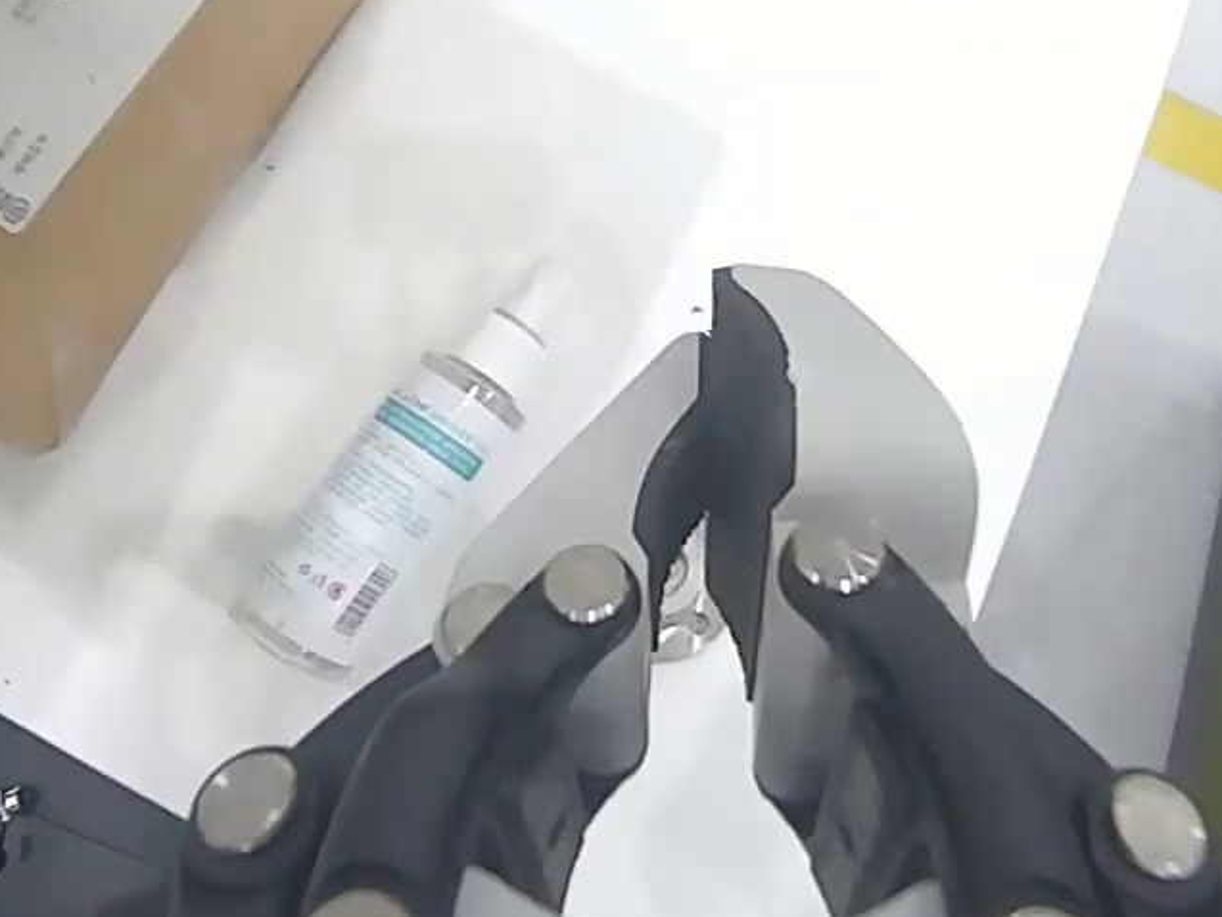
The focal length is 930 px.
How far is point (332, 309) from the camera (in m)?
0.314
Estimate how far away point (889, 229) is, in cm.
33.9
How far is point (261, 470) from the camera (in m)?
0.297
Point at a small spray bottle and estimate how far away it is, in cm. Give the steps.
Location: (386, 499)
Edge pixels: (279, 655), (548, 269)
Span in the image = √((548 - 279)² + (655 - 269)²) = 470 px
Real span ≈ 13.7 cm
Depth = focal length × real span / span in the image = 930 × 13.7 / 470 = 27.1 cm
